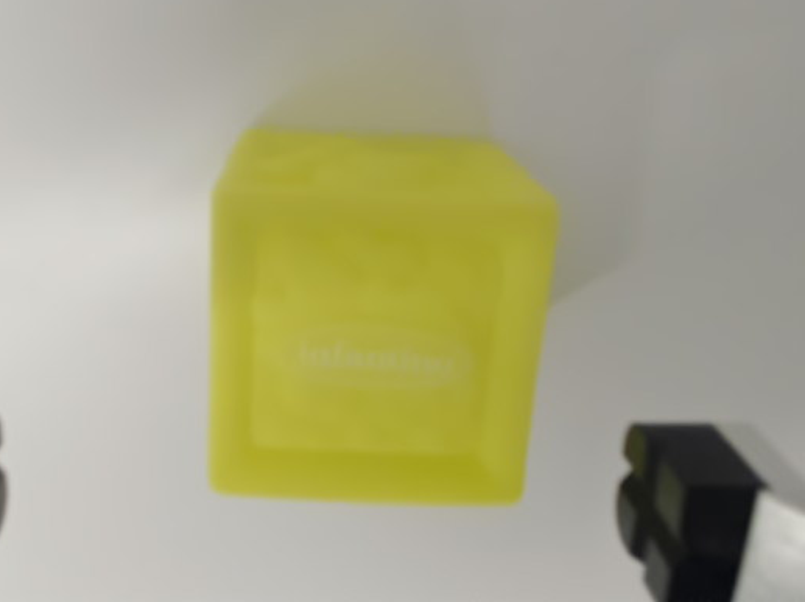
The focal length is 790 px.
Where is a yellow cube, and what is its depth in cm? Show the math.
Position in the image: (385, 260)
Endpoints: (212, 311), (542, 325)
Size in the image = √((542 − 212)² + (325 − 311)²) = 330 px
Real size ≈ 5.0 cm
Depth = focal length × real size / size in the image = 790 × 5.0 / 330 = 12.0 cm
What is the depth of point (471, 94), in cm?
16.4
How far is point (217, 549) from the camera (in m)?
0.197
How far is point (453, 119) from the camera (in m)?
0.165
